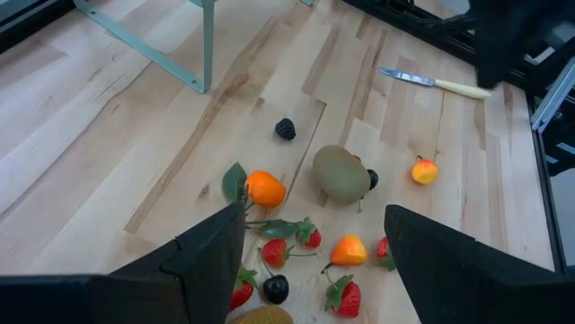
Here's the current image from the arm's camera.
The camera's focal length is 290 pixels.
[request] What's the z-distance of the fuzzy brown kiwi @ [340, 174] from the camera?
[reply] About 31.3 cm
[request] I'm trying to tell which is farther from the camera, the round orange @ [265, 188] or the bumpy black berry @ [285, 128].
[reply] The bumpy black berry
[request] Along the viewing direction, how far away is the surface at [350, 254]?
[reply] About 29.0 cm
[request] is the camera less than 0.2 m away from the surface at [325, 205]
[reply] No
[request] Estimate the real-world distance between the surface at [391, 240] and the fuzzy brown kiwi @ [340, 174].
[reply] About 21.3 cm
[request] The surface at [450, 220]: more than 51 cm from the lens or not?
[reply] No
